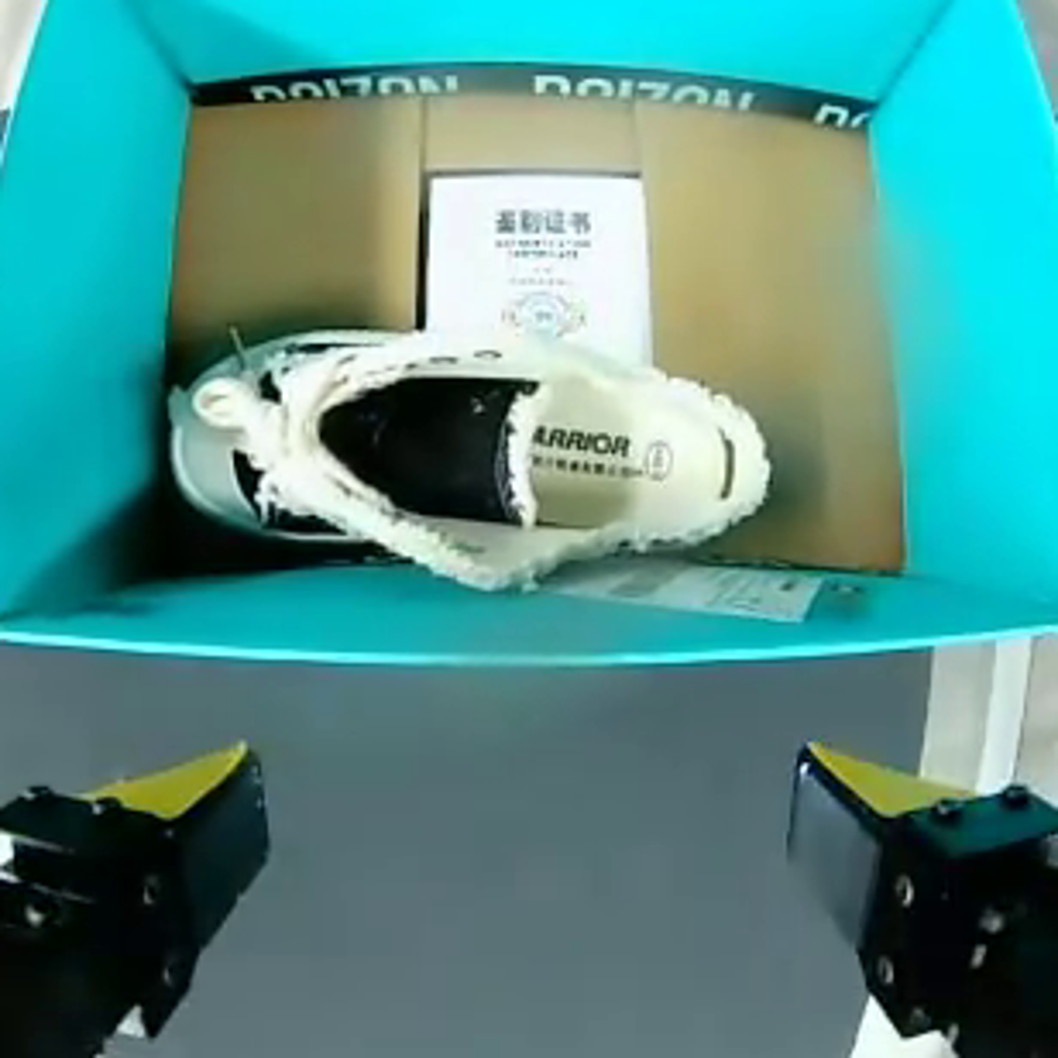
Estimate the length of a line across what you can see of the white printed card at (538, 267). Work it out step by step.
Physical size ~ 11.0 cm
Edge pixels: (427, 267), (647, 267)
Size in the image = 647 - 427 = 220 px
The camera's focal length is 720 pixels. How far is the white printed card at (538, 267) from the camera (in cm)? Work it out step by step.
Distance = focal length * physical size / size in the image = 720 * 11.0 / 220 = 36.0 cm
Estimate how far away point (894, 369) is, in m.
0.342
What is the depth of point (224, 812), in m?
0.094
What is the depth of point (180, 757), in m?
0.349
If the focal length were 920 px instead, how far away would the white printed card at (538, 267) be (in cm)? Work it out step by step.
Distance = focal length * physical size / size in the image = 920 * 11.0 / 220 = 46.0 cm
